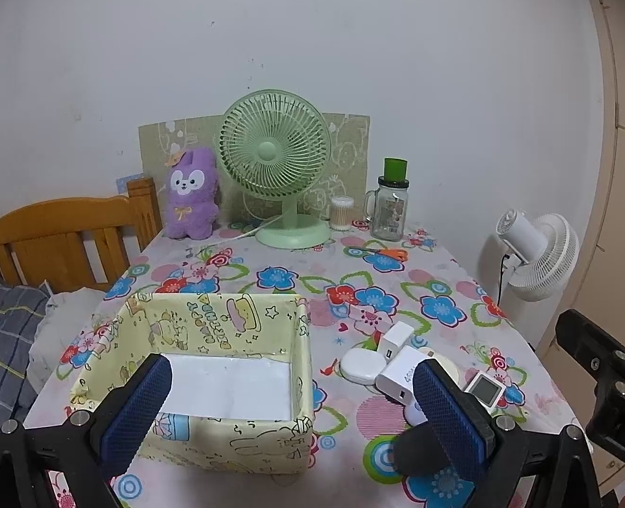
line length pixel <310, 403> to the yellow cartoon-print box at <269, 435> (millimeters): 36
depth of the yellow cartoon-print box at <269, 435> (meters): 0.161
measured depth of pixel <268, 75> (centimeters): 60.4
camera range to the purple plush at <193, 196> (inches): 24.3
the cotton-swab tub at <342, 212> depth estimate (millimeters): 697
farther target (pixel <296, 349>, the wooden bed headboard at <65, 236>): wooden bed headboard at <65, 236>
